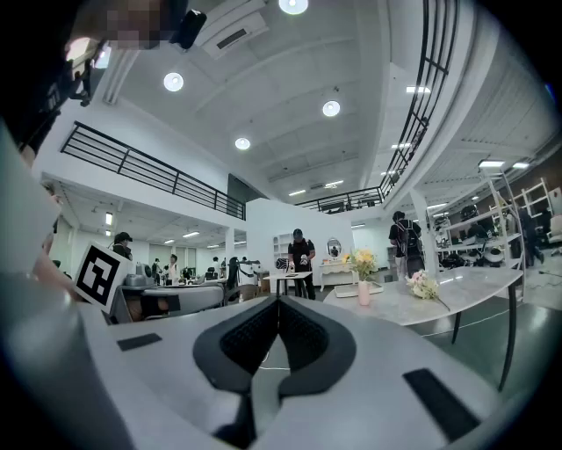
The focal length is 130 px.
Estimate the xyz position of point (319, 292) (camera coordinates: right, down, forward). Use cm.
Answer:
(107.7, 185.3, 348.0)

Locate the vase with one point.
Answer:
(363,293)

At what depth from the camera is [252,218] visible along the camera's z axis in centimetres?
523.0

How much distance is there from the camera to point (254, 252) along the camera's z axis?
4861 millimetres

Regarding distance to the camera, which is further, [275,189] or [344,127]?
[275,189]

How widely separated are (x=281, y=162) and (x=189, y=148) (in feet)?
13.349

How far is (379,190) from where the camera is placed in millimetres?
5611

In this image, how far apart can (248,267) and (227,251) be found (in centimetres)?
114.0

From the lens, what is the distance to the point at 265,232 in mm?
4810

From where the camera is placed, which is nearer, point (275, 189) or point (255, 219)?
point (255, 219)

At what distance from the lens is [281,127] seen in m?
4.371

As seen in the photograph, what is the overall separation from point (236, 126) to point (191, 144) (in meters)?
1.804

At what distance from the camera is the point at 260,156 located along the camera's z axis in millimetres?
5638

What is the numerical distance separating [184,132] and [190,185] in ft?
7.340

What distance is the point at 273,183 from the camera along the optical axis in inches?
299.97

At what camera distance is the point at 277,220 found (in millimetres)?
4706

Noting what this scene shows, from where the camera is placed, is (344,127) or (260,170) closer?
(344,127)

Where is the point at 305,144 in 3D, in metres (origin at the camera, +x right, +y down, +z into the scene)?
(1.036, -3.586, 5.183)
